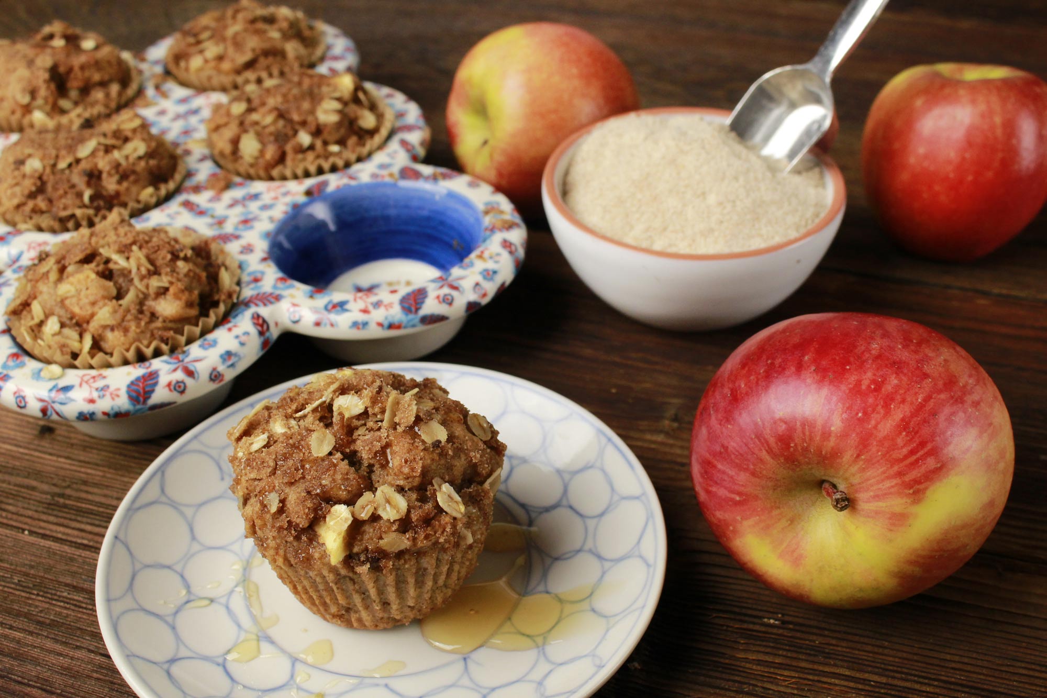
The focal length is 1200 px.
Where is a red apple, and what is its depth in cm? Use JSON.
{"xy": [851, 457], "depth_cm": 31.3}
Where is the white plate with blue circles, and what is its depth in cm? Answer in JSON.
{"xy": [292, 651], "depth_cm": 32.9}
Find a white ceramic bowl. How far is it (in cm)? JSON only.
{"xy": [681, 273], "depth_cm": 40.1}
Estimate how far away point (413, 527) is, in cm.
31.6
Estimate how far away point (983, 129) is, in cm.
43.4
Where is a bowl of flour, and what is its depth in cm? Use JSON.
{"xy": [688, 218], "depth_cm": 41.8}
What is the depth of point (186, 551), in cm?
35.0
